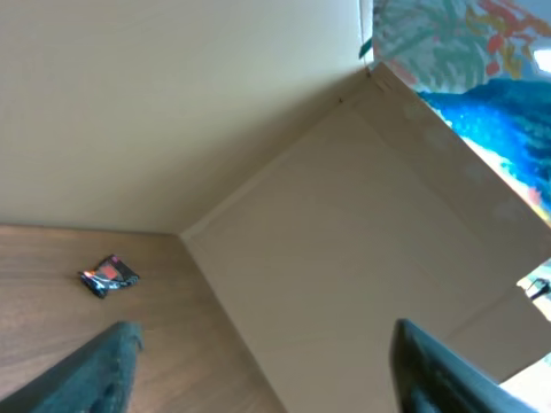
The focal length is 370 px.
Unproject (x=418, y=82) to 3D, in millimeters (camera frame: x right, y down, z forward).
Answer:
(834, -728, 2193)

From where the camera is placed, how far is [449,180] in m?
0.92

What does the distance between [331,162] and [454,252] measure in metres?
0.38

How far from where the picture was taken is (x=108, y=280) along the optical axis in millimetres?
719

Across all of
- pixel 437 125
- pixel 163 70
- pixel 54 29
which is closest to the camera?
pixel 54 29

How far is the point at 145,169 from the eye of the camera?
0.74m

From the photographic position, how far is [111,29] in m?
0.44

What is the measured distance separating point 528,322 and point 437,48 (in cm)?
182.3

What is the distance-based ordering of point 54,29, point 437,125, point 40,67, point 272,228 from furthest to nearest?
point 272,228 > point 437,125 > point 40,67 > point 54,29

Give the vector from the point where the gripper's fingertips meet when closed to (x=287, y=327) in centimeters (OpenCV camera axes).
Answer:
(3.5, 28.9, 89.7)

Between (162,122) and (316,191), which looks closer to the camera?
(162,122)

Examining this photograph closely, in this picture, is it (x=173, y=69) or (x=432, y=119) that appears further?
(x=432, y=119)

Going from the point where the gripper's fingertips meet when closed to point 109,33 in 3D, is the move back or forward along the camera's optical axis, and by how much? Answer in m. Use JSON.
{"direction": "forward", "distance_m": 0.351}

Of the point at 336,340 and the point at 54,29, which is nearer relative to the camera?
the point at 54,29

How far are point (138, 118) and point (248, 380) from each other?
0.68 meters

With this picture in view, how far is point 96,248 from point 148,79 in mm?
395

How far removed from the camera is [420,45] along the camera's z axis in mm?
2205

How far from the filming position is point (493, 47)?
208.0 centimetres

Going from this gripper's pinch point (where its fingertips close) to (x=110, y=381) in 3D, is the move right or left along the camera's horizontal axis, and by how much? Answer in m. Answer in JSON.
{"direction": "left", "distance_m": 0.032}

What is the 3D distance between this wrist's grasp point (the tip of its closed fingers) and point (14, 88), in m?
0.49

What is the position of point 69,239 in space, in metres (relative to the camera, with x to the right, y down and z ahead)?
(-0.402, 0.064, 0.711)

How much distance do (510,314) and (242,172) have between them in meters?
0.73

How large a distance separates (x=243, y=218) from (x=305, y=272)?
237 mm

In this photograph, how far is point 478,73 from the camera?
209.1 centimetres

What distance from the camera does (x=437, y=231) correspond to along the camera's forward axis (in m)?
0.91

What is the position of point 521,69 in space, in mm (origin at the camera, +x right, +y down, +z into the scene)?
(1325, -739, 2025)

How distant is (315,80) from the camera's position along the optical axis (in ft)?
2.82
